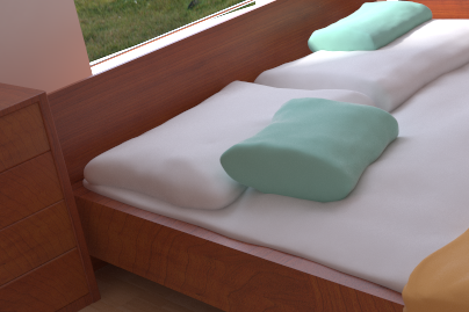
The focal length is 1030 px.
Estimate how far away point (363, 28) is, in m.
3.306
